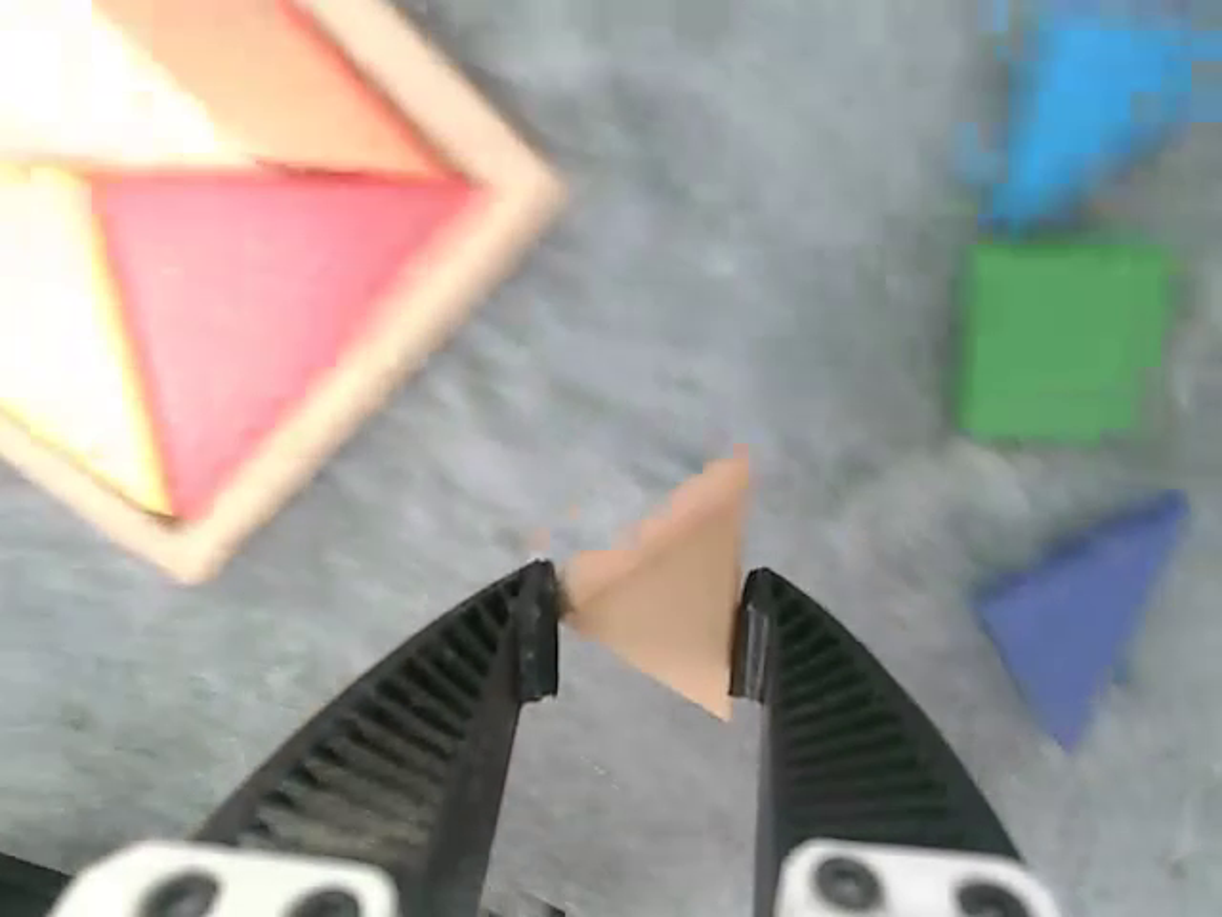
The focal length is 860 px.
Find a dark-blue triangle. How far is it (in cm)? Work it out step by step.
Location: (1079, 602)
Edge pixels: (1023, 566), (1136, 627)
Size in the image = sqrt((1136 - 1023)**2 + (627 - 566)**2) = 128 px
True size ~ 3.0 cm
Depth = focal length * true size / size in the image = 860 * 3.0 / 128 = 20.2 cm
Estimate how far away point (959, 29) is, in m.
0.15
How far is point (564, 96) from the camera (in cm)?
15.5
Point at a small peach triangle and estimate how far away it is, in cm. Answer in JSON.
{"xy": [669, 575], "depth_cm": 13.1}
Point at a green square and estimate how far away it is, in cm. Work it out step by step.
Location: (1060, 342)
Edge pixels: (1058, 441), (1071, 242)
Size in the image = sqrt((1071 - 1058)**2 + (441 - 242)**2) = 199 px
True size ~ 3.8 cm
Depth = focal length * true size / size in the image = 860 * 3.8 / 199 = 16.4 cm
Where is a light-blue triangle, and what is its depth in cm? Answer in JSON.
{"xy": [1079, 106], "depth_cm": 14.8}
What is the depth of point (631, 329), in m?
0.17
